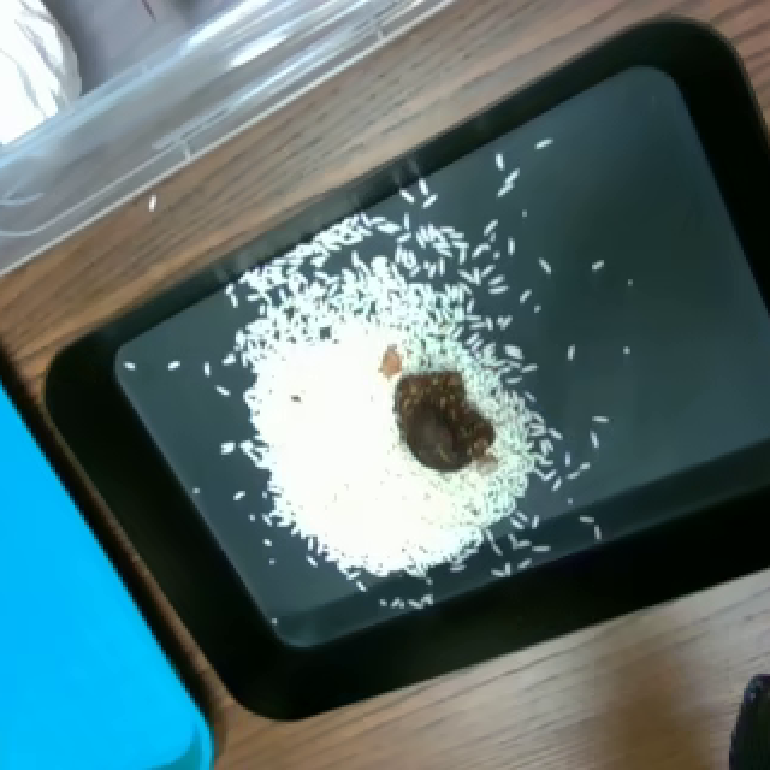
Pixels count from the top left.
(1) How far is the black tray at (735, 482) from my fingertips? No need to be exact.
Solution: About 26 centimetres straight-line.
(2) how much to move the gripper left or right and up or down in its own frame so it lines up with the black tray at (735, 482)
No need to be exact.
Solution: Move 15 centimetres right and 8 centimetres down.
